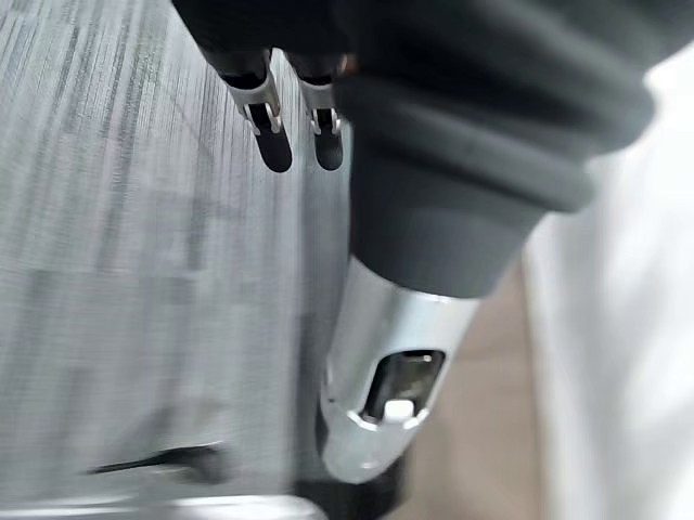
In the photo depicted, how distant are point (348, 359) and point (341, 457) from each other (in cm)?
3.3

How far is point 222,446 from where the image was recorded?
0.214m

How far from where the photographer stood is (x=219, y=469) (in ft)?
0.688

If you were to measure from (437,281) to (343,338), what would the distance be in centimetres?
2.7

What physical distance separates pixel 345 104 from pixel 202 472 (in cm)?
23.7

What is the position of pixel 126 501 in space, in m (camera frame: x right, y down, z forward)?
(-0.129, 0.130, 0.184)

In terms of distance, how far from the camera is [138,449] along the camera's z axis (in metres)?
0.200

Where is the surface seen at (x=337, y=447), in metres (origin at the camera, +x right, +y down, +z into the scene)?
(-0.005, 0.047, 0.087)

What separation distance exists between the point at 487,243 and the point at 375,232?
2.0 centimetres

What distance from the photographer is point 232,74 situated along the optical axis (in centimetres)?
12.8

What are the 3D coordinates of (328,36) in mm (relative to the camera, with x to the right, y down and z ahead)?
(-7, -58, 82)

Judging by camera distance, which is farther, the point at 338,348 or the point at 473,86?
the point at 338,348

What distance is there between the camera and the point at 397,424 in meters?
0.080

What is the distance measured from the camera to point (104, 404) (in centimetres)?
20.0

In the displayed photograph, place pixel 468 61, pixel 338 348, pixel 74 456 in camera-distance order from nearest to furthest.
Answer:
pixel 468 61
pixel 338 348
pixel 74 456

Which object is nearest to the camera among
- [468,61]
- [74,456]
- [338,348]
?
[468,61]

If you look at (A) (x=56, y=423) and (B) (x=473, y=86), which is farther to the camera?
(A) (x=56, y=423)

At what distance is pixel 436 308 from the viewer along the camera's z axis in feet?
0.212

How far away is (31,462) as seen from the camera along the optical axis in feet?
0.594

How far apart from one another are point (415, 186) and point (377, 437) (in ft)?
0.203

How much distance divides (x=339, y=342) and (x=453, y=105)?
5.4cm

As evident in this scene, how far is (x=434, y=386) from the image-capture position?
7.7 centimetres

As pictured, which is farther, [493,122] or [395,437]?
[395,437]
